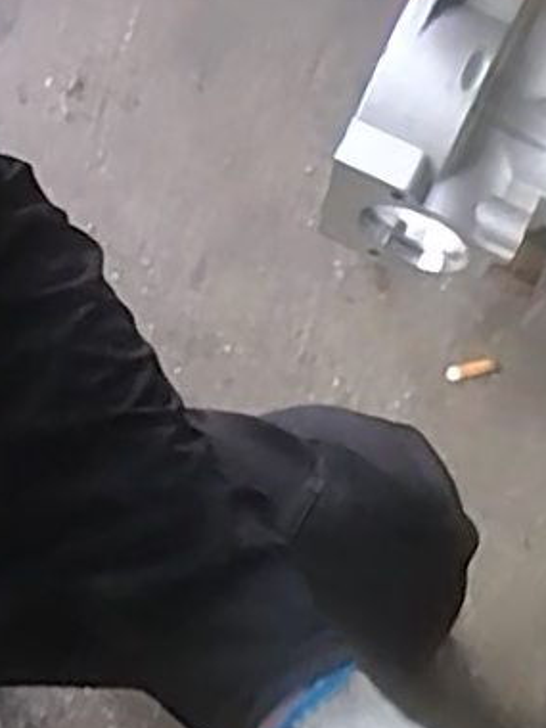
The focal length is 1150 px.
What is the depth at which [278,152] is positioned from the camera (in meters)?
1.070

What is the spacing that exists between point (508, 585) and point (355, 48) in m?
0.511

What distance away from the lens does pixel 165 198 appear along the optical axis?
3.449 feet

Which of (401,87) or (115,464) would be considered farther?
(401,87)

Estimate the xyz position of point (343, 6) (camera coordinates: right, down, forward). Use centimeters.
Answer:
(6.9, -35.0, 112.6)

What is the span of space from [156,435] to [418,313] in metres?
0.659

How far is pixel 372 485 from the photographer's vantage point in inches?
20.18

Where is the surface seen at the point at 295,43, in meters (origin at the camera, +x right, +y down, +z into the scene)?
(0.022, -0.309, 1.105)

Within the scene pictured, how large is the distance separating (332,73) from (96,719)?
24.26 inches

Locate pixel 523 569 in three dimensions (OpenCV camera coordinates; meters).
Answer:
(0.210, 0.173, 1.006)

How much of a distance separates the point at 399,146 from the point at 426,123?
0.072ft

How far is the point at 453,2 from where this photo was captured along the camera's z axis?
2.478ft

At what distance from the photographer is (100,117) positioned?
1062 mm

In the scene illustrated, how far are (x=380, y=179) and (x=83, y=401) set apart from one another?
38.2cm

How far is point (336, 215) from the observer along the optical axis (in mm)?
809

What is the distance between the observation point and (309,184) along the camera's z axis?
3.484 feet

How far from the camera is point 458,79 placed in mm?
736

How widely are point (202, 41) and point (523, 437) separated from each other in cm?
47.3

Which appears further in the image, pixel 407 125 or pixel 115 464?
pixel 407 125

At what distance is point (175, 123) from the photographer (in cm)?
106.9
